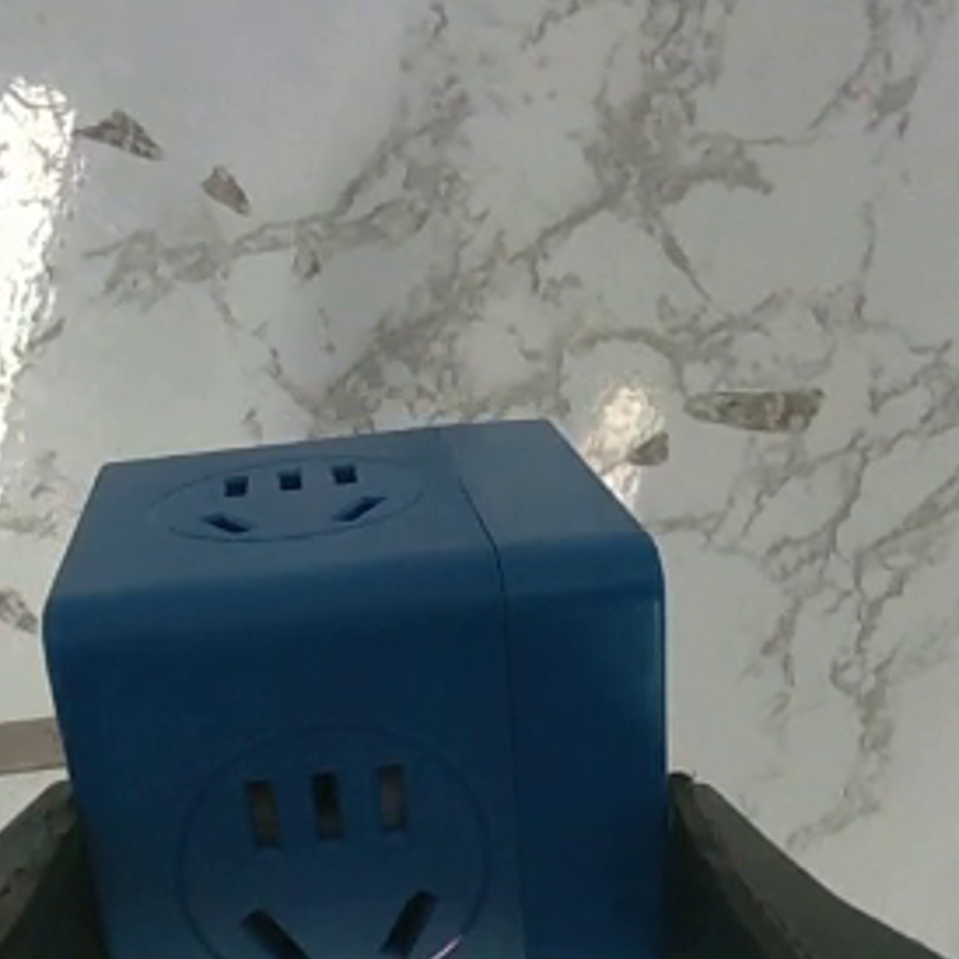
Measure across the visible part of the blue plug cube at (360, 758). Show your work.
Real span ≈ 5.6 cm
Endpoints: (76, 792), (664, 723)
Span in the image = √((664 − 76)² + (792 − 723)²) = 592 px
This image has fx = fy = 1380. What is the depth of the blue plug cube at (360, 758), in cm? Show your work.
Depth = focal length × real span / span in the image = 1380 × 5.6 / 592 = 13.1 cm
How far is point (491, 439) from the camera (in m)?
0.166
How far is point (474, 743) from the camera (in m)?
0.130
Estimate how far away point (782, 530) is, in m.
0.271
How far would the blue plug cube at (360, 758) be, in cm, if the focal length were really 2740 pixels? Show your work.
Depth = focal length × real span / span in the image = 2740 × 5.6 / 592 = 25.9 cm
